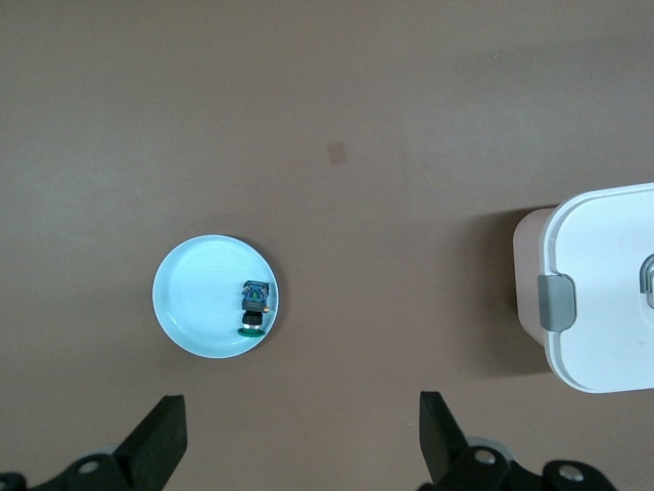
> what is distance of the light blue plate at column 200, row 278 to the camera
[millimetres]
Around 594 millimetres.
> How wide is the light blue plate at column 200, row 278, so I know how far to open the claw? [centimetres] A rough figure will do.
Around 18 centimetres.
